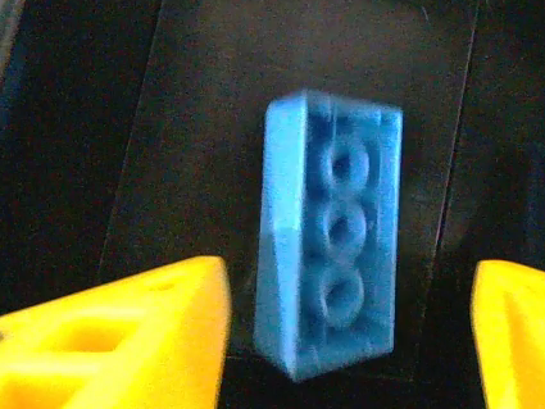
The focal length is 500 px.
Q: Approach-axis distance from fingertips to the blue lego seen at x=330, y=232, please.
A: Approximately 0.029 m.
